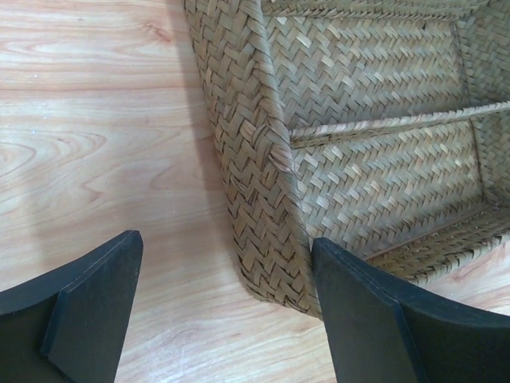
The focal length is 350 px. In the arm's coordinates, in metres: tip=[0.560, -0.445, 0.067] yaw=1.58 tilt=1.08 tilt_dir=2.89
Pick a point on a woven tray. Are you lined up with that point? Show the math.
Woven tray: at (450, 175)
Going straight down, the gripper lands at: (189, 244)
Offset right in the image ~ 0.220 m
Offset up in the image ~ 0.061 m
Image right, in the arm's axes = (cos(yaw), sin(yaw)) = (cos(1.58), sin(1.58)) = (-0.009, 1.000)
Image up, in the arm's axes = (-sin(yaw), cos(yaw)) = (-1.000, -0.009)
Move = offset right * image right + offset up * image up = 0.220 * (-0.009, 1.000) + 0.061 * (-1.000, -0.009) = (-0.063, 0.219) m
Target = tip + move = (0.560, -0.445) + (-0.063, 0.219) = (0.497, -0.226) m
Length of the move = sqrt((-0.063)**2 + 0.219**2) = 0.228 m
Lined up (within 0.02 m)? 0.228 >= 0.02, so no
